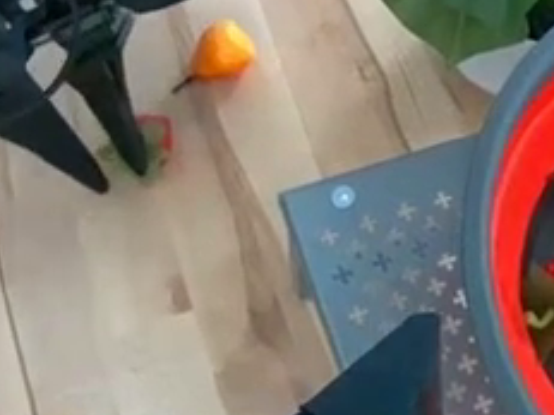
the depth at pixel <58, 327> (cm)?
43.7
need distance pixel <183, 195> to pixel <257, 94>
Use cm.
7.4
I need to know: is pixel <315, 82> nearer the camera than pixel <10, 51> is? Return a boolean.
False
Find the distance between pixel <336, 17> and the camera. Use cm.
49.4
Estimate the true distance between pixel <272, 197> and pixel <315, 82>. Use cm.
7.7
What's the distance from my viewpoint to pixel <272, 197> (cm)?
45.6
